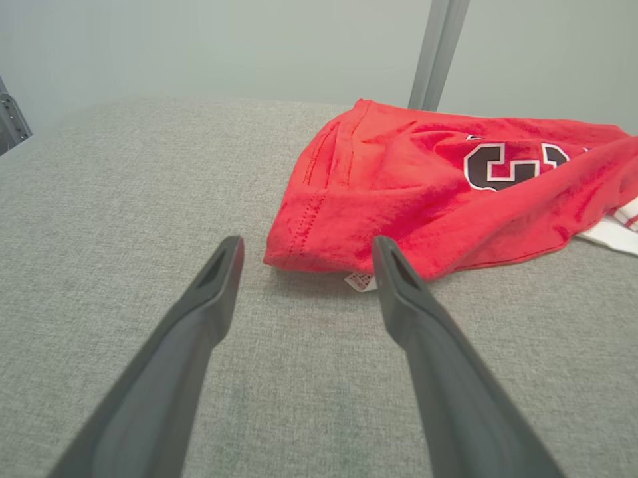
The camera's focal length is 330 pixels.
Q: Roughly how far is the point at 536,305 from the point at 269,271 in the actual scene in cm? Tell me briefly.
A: 15.4 cm or so.
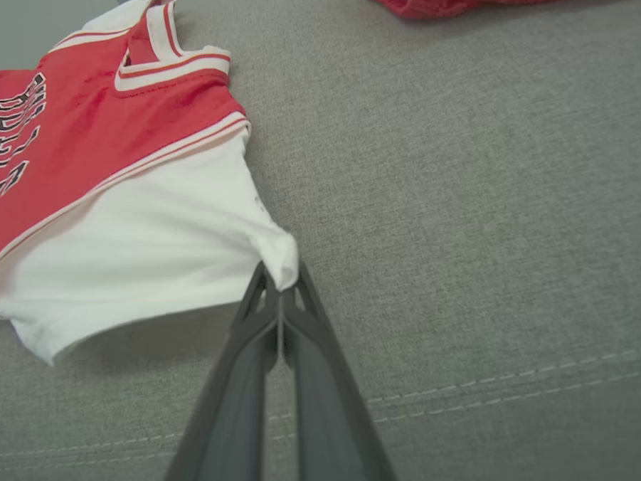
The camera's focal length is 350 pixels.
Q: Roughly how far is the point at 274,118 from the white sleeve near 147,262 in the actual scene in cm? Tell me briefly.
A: 10.1 cm or so.
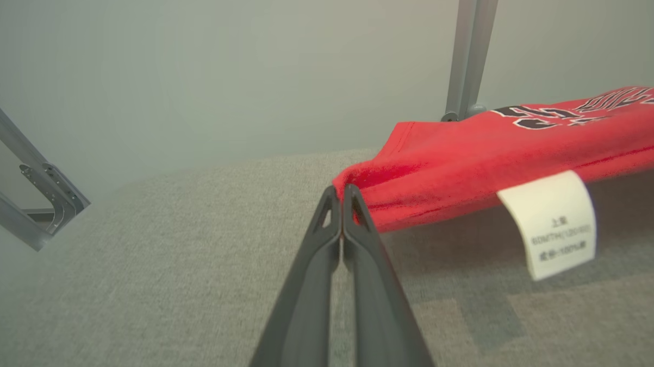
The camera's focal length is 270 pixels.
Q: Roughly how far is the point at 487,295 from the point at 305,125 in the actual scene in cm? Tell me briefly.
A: 54.0 cm or so.
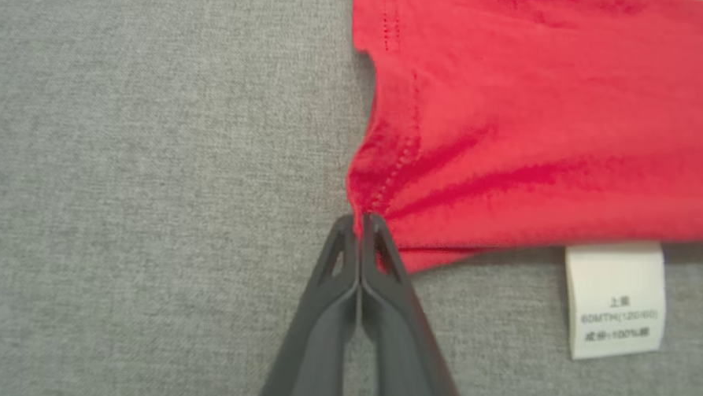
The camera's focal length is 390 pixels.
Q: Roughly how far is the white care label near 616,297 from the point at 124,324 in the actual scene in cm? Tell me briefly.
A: 13.4 cm or so.
